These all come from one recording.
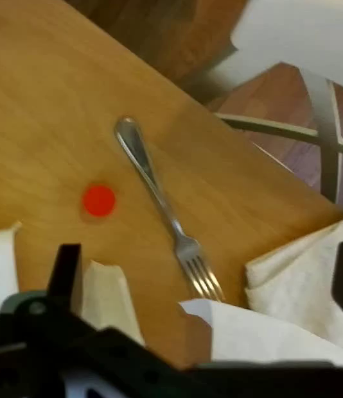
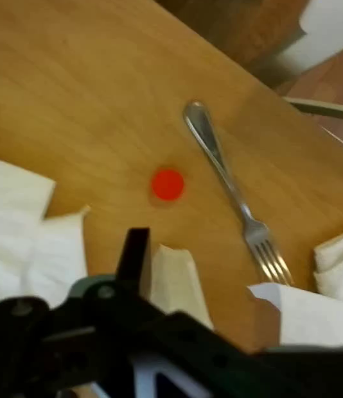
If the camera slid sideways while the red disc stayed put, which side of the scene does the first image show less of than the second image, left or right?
left
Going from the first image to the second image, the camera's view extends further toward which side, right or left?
left
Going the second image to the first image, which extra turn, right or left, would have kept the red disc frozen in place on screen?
left
